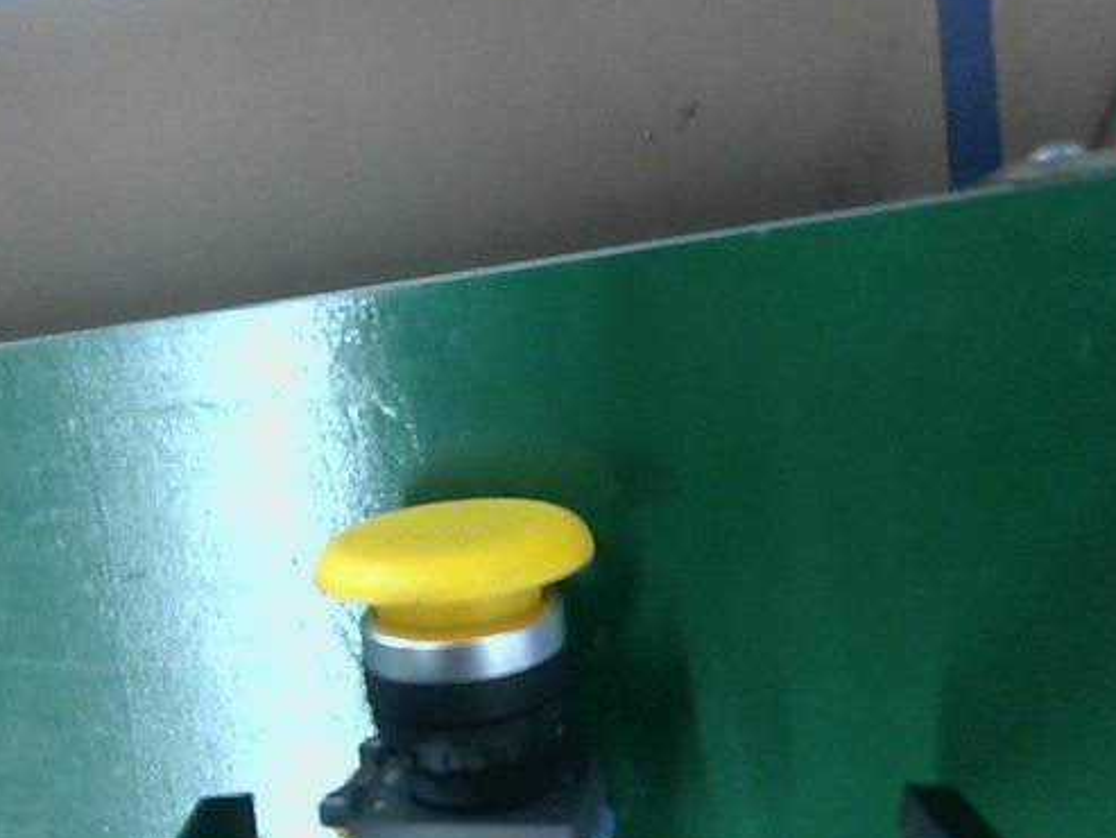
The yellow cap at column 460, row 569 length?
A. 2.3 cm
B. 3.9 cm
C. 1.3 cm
B.
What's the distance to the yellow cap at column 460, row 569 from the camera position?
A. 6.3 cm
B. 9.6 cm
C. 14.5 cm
C.
